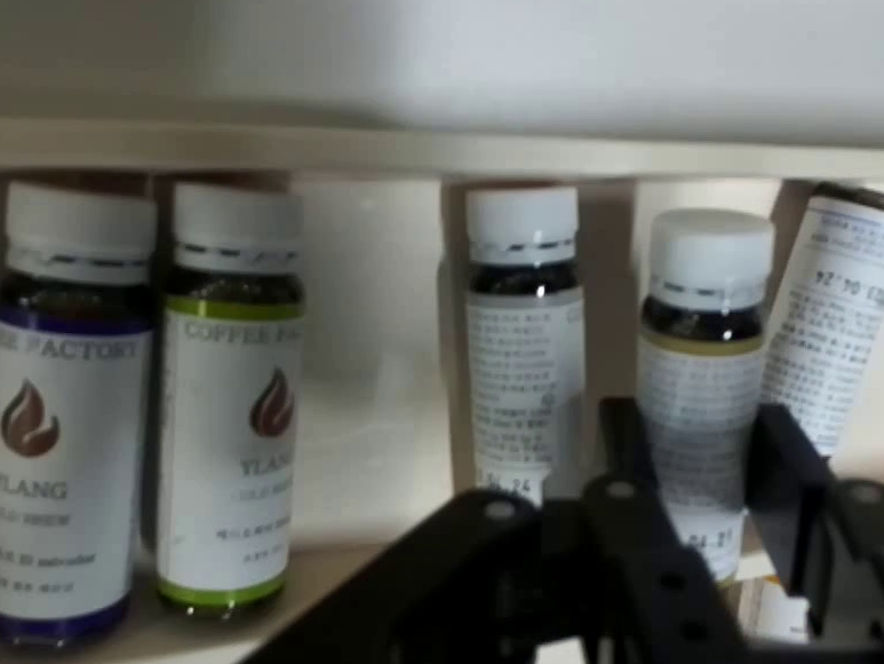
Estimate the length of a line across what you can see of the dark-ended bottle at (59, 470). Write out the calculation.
Actual size: about 7.8 cm
Endpoints: (45, 646), (83, 192)
Apparent size = sqrt((83 - 45)^2 + (646 - 192)^2) = 456 px
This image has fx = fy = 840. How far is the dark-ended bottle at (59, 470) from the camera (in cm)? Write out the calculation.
Depth = focal length * actual size / apparent size = 840 * 7.8 / 456 = 14.4 cm
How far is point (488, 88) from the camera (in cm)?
17.3
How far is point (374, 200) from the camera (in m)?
0.166
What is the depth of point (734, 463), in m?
0.161
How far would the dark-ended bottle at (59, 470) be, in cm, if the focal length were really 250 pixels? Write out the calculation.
Depth = focal length * actual size / apparent size = 250 * 7.8 / 456 = 4.3 cm
